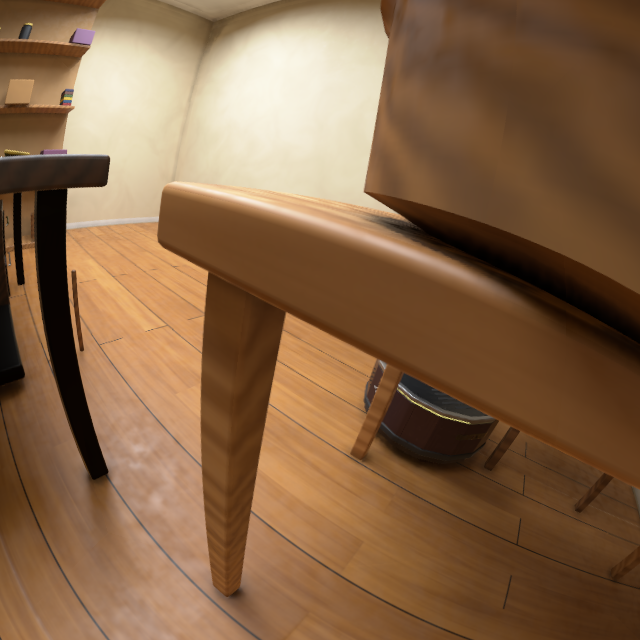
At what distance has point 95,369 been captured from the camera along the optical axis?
0.95 m

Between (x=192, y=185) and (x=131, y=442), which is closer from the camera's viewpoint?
(x=192, y=185)

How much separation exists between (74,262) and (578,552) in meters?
3.12

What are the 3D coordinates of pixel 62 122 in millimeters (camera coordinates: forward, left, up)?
(1729, 2305, 1768)

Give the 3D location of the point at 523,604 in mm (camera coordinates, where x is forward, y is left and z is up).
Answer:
(456, -540, -755)

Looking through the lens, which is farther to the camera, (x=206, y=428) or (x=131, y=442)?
(x=131, y=442)

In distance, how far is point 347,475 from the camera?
2.791 ft

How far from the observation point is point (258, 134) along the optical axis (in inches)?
97.42

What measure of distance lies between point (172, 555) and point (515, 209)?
2.592ft

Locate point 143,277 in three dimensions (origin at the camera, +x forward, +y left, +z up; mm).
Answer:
(1798, 1142, 275)

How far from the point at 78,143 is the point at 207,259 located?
11.538 feet

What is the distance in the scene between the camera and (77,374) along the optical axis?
48.4cm

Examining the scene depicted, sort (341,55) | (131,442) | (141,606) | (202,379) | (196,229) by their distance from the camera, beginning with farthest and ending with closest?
(341,55) > (131,442) > (141,606) > (202,379) > (196,229)

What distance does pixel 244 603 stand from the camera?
445 millimetres

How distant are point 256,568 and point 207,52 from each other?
4418mm

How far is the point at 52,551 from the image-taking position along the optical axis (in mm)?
369

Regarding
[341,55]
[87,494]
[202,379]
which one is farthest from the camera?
[341,55]

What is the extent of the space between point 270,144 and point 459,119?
9.220 feet

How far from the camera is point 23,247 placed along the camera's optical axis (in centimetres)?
173.5

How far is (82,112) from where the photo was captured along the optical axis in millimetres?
1976

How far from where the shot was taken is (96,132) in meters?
2.22

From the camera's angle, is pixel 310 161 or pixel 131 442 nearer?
pixel 131 442

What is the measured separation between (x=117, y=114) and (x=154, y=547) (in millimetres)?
3651
